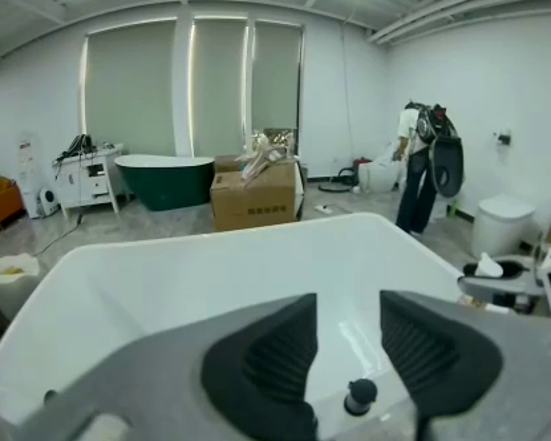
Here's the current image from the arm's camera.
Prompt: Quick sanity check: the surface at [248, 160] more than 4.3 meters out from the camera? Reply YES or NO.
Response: NO.

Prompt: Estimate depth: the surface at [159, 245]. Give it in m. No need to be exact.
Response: The z-distance from the camera to the surface at [159, 245] is 0.8 meters.

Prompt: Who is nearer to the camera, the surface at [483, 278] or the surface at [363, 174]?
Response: Between the surface at [483, 278] and the surface at [363, 174], the lens is nearest to the surface at [483, 278].

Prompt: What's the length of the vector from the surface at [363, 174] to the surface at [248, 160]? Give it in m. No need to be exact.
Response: distance from the surface at [363, 174] to the surface at [248, 160] is roughly 1.6 meters

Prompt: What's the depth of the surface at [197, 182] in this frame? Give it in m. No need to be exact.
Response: As far as I can tell, the surface at [197, 182] is 2.5 meters from the camera.

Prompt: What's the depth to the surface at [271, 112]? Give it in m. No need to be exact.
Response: The surface at [271, 112] is at a depth of 2.9 meters.

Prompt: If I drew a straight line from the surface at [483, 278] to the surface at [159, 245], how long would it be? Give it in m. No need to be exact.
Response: The real-world distance between the surface at [483, 278] and the surface at [159, 245] is approximately 1.0 meters.

